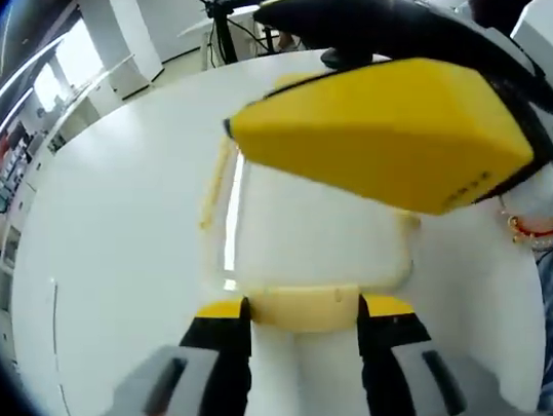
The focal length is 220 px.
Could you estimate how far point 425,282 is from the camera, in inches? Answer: 4.3 inches from the camera.
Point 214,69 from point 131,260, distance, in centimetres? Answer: They're about 38.3 centimetres apart.
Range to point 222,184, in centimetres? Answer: Looks like 18.8 centimetres.
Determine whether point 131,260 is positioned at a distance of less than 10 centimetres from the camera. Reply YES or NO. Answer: NO
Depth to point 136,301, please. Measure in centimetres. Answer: Around 14.6 centimetres.
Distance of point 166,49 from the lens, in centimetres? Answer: Depth: 311.3 centimetres.
